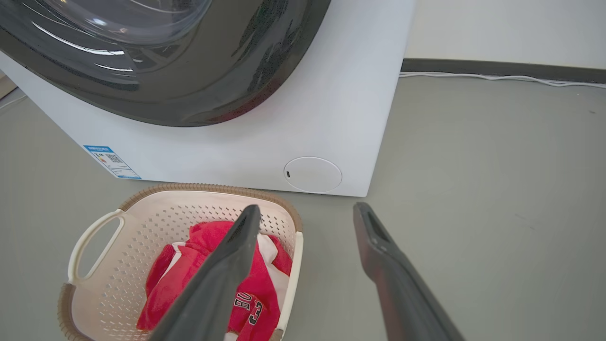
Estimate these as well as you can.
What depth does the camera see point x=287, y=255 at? 0.383 m
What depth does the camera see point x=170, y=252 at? 0.393 m
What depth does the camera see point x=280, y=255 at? 0.380 m
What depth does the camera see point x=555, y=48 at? 0.742 m
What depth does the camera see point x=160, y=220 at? 0.397 m
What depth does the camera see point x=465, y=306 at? 0.378 m
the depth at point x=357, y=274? 0.431 m
